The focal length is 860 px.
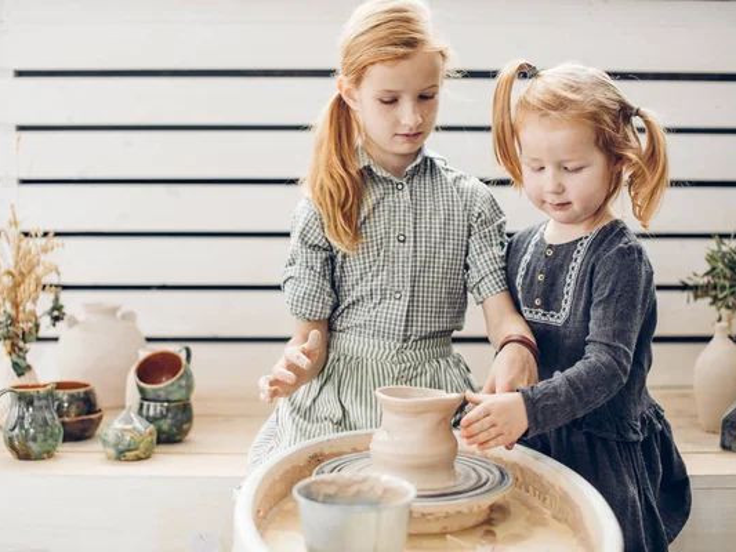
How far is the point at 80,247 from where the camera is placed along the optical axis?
3196 millimetres

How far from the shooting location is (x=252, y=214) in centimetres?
317

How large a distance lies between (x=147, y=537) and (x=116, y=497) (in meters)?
0.14

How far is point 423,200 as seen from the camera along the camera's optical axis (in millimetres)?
2190

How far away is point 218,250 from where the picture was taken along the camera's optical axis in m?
3.19

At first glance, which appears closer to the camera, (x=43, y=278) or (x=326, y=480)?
(x=326, y=480)

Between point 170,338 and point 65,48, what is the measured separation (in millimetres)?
1127

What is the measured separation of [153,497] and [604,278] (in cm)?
132

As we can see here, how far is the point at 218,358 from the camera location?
3232 millimetres

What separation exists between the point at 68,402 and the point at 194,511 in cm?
57

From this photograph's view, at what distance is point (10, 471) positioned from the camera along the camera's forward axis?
7.60 ft

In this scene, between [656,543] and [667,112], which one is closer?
[656,543]

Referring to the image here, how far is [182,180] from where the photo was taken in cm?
318

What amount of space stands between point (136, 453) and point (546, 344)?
1.19 m

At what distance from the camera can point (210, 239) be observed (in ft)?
10.4

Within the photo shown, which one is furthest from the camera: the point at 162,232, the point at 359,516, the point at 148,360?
the point at 162,232

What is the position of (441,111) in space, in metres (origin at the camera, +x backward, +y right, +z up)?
(-3.16, 0.27, 0.61)

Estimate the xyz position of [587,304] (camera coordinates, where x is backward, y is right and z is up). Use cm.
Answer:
(-187, 48, -6)

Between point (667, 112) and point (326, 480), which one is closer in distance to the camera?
point (326, 480)

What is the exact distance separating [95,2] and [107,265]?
96 centimetres

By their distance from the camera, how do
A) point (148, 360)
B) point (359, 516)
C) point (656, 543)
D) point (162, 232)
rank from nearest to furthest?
point (359, 516) → point (656, 543) → point (148, 360) → point (162, 232)

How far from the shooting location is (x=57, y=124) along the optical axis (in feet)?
10.4

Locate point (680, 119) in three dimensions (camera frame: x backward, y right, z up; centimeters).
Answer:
(-317, 115, 58)
